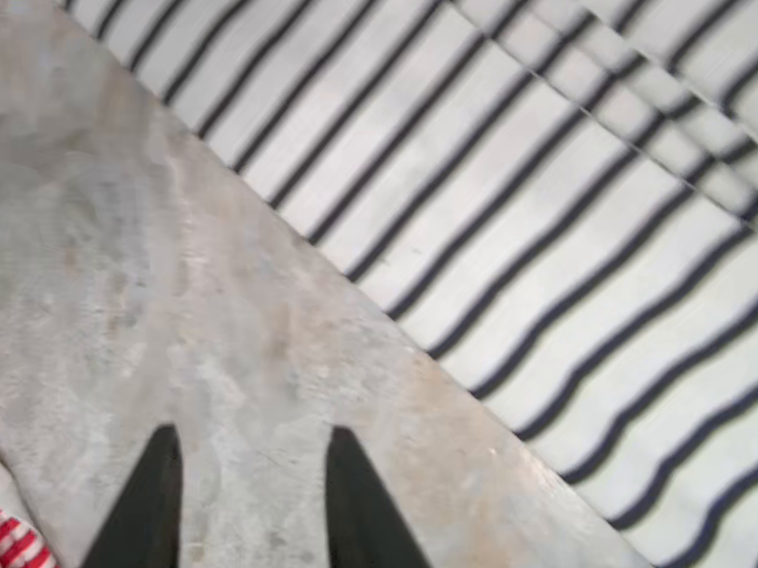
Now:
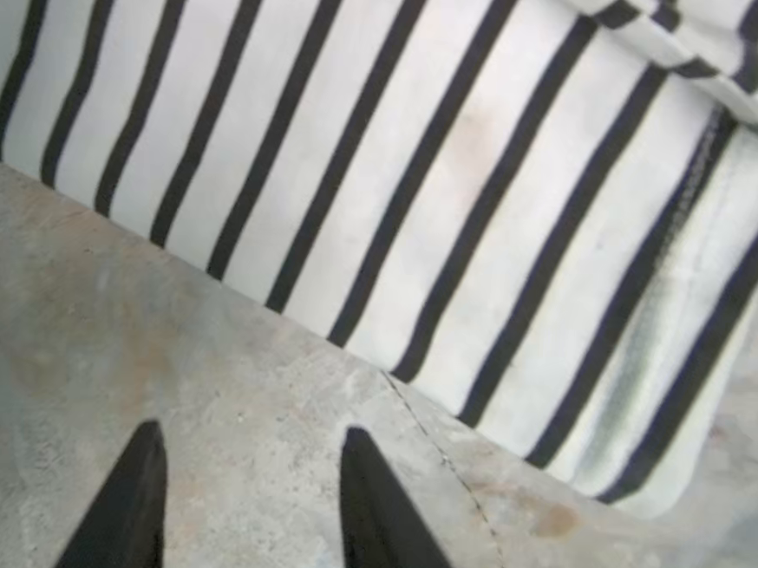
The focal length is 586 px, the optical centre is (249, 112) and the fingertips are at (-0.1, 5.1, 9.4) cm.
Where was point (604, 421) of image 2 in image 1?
out of view
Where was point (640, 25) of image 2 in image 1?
out of view
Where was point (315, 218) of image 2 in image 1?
[716, 509]
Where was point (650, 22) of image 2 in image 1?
out of view
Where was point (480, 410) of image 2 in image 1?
out of view
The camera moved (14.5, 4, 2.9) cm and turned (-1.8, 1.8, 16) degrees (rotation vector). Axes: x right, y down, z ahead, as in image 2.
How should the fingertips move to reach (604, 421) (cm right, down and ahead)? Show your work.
Same point in image 1: out of view, so can't triangulate
Estimated depth ≈ 15.0 cm
Right of the camera ≈ 9.1 cm
Down from the camera ≈ 7.4 cm
From the fingertips = (right, down, depth) − fingertips = (9.1, 7.4, 15.0) − (-0.1, 5.1, 9.4) = (9.2, 2.3, 5.6) cm
Is that point where the fingertips would close? no
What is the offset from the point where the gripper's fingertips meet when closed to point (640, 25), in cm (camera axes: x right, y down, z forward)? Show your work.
Same point in image 1: out of view, so can't triangulate
Estimated depth ≈ 13.5 cm
Right of the camera = (x − centre x) × depth / focal length = (640 − 249) × 13.5 / 586 = 9.0 cm
Down from the camera = (y − centre y) × depth / focal length = (25 − 112) × 13.5 / 586 = -2.0 cm
From the fingertips = (right, down, depth) − fingertips = (9.0, -2.0, 13.5) − (-0.1, 5.1, 9.4) = (9.1, -7.1, 4.1) cm
Is that point where the fingertips would close? no
